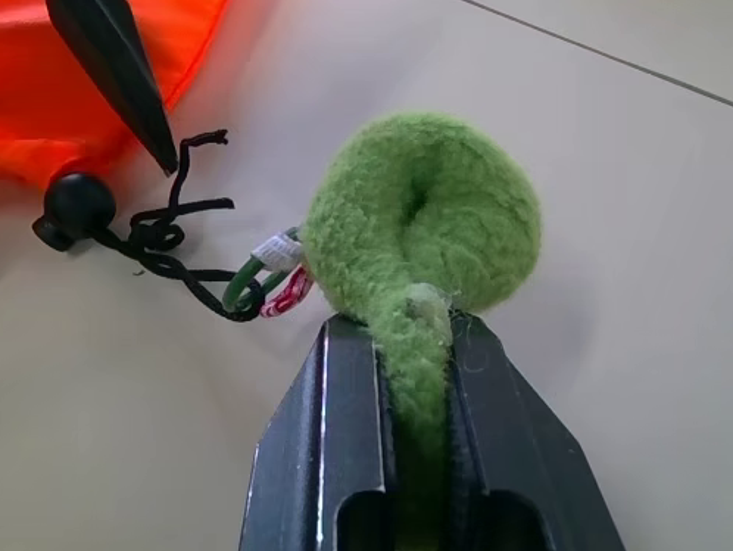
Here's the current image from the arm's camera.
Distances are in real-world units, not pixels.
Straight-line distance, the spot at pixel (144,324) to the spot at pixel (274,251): 2.2 inches.
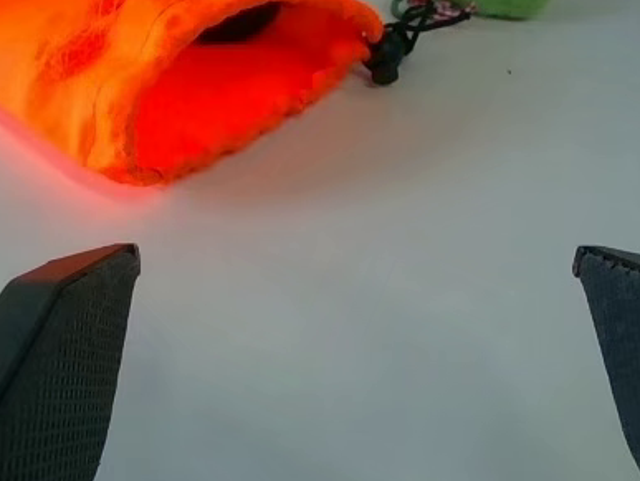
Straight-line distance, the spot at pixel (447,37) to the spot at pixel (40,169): 6.8 inches.
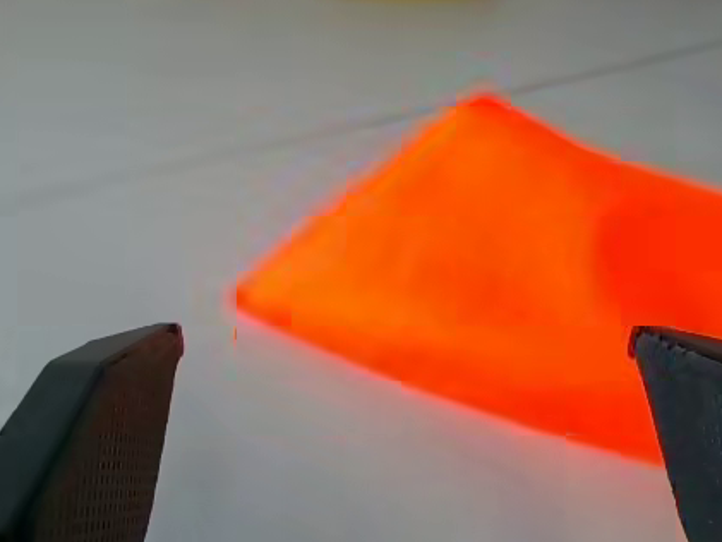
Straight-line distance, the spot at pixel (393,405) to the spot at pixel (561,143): 5.4 inches.
